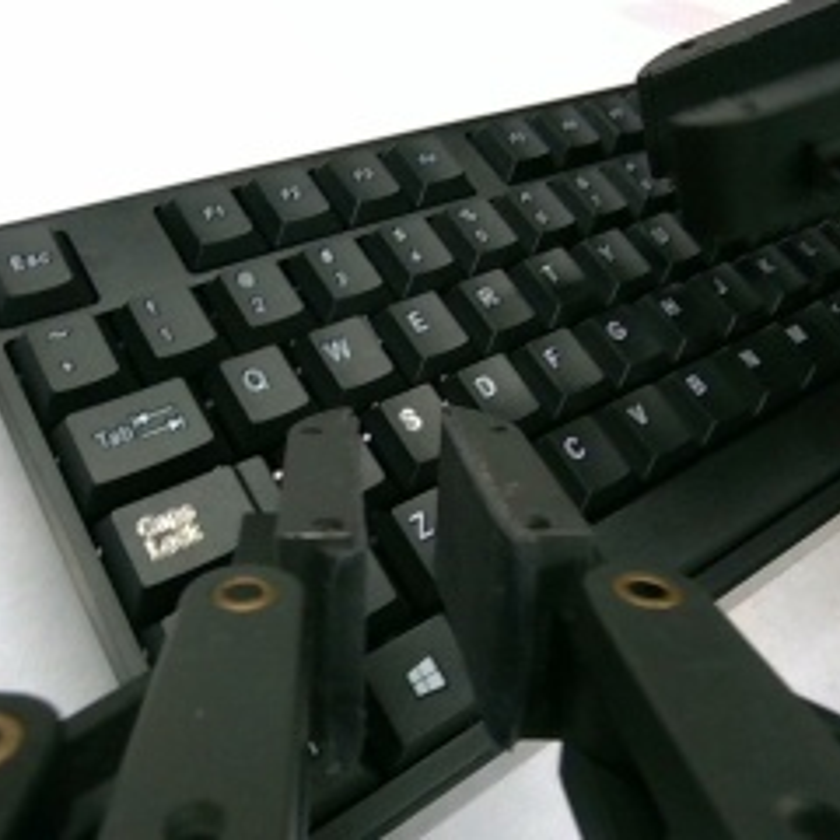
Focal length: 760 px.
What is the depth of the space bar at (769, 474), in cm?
15.0
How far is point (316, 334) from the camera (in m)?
0.147
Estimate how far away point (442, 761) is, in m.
0.117
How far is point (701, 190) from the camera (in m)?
0.137
